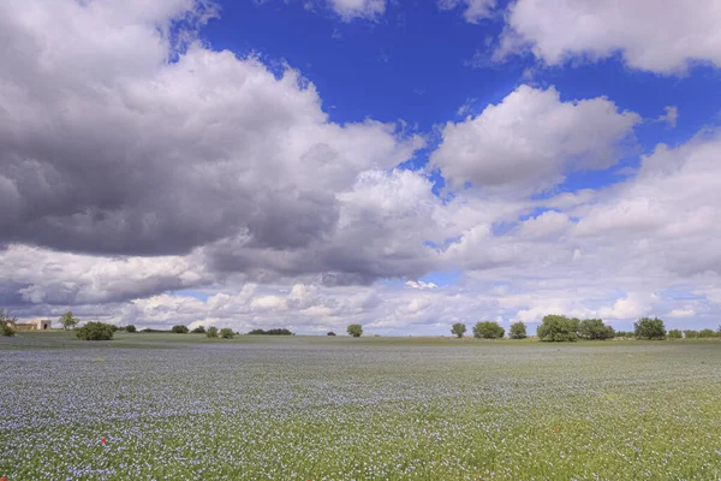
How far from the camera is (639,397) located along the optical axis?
25.9 meters

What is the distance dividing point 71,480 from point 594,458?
14.7 meters

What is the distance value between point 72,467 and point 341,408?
1167cm

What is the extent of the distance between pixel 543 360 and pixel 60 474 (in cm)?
6210

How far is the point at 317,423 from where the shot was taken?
17.7m

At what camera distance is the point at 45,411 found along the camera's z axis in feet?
61.7

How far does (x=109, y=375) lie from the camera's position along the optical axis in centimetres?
3303

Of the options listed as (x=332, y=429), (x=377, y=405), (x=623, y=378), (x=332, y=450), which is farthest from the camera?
(x=623, y=378)

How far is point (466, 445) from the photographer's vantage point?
1470 centimetres

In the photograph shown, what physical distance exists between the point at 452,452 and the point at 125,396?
18070mm

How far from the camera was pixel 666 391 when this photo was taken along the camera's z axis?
2844cm

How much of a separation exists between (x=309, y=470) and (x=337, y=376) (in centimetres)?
2464

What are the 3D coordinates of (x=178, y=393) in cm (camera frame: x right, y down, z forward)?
(-1020, 858, 2488)

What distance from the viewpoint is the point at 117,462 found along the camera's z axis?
12.4 m

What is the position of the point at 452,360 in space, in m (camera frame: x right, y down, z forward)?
(12.66, 16.46, 61.16)

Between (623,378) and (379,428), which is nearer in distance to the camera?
(379,428)

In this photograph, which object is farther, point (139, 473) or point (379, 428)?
point (379, 428)

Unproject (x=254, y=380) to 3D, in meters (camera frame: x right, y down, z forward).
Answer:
(-7.77, 10.23, 32.47)

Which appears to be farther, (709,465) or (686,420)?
(686,420)

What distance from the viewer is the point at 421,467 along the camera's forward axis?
12.6 metres

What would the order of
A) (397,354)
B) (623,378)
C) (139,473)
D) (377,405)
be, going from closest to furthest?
(139,473), (377,405), (623,378), (397,354)

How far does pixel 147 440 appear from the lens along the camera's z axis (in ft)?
47.5

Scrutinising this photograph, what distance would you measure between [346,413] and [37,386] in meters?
19.6
